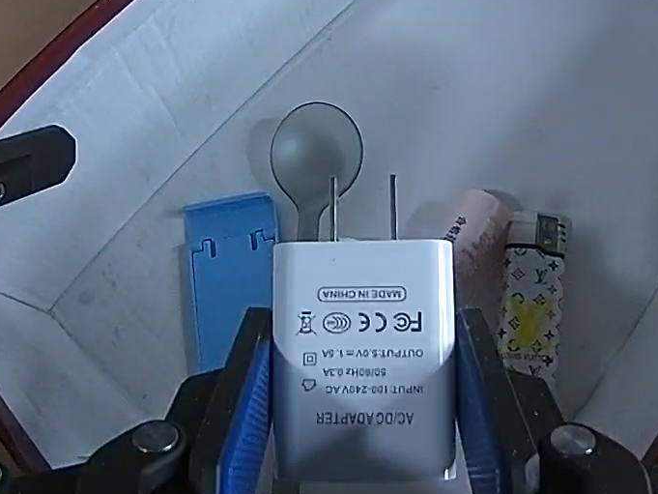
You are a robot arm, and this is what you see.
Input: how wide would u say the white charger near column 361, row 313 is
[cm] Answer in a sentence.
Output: I'd estimate 3.3 cm.
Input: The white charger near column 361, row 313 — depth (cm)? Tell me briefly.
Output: 10.7 cm.
